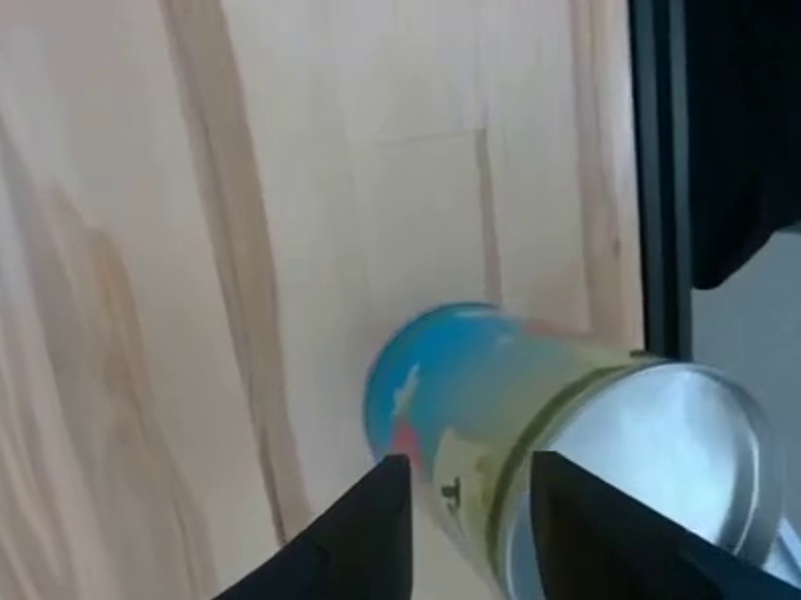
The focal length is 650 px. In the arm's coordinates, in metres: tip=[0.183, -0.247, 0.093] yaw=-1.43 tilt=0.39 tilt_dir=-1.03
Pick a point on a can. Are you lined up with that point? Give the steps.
Can: pixel (496, 389)
Going straight down, the gripper lands at: (330, 372)
Error right in the image ≈ 0.019 m
Error up in the image ≈ 0.008 m, after correcting for the viewing angle (in raw pixels, the point is below the landing spot)
Image right, in the arm's axes = (cos(yaw), sin(yaw)) = (cos(-1.43), sin(-1.43)) = (0.140, -0.990)
Image up, in the arm's axes = (-sin(yaw), cos(yaw)) = (0.990, 0.140)
Move = error right * image right + error up * image up = 0.019 * (0.140, -0.990) + 0.008 * (0.990, 0.140) = (0.011, -0.018) m
Target = tip + move = (0.183, -0.247) + (0.011, -0.018) = (0.194, -0.265) m
Distance to move = sqrt(0.011^2 + (-0.018)^2) = 0.021 m
Lined up (within 0.02 m)? 0.021 >= 0.02, so no
